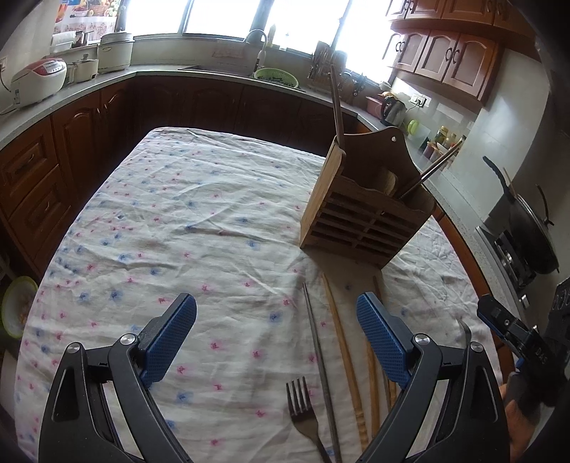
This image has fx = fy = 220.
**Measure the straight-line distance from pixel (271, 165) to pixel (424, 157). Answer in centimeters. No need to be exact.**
~104 centimeters

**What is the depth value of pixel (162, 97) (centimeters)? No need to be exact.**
Approximately 102 centimeters.

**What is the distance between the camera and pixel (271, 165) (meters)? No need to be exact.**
0.42 meters from the camera.

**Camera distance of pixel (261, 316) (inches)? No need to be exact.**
Pixel (261, 316) sits about 8 inches away.

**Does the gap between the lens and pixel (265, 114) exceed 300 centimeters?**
no

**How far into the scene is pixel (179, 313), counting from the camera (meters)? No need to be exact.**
The camera is 0.09 meters from pixel (179, 313).

